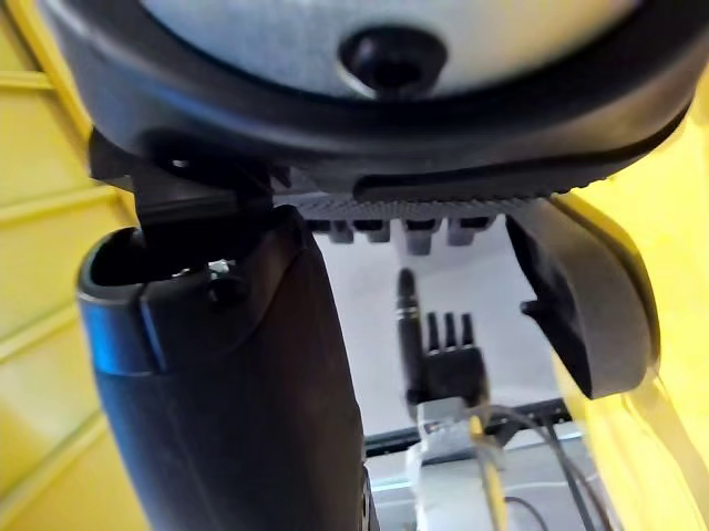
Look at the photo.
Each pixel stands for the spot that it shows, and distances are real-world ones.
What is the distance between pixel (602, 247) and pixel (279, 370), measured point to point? about 21.3 cm
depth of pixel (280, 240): about 6.4 cm
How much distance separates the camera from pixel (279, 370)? about 6.2 cm
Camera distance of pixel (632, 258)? about 19.1 cm
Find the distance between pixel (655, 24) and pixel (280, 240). about 6.3 cm
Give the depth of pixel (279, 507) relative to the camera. about 6.5 cm
